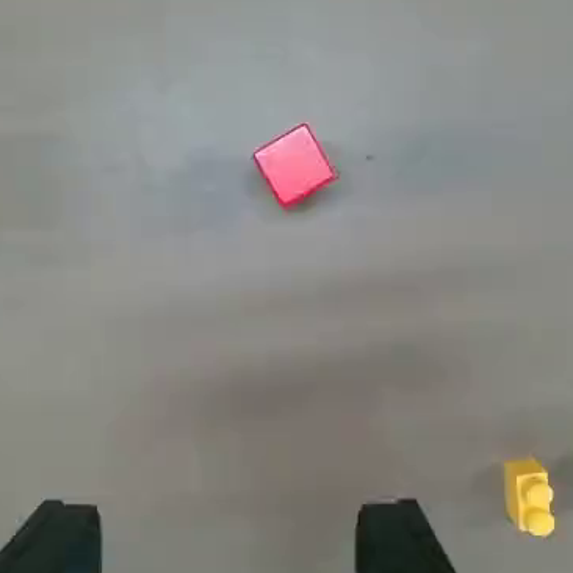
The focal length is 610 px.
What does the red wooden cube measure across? Approximately 4.8 cm.
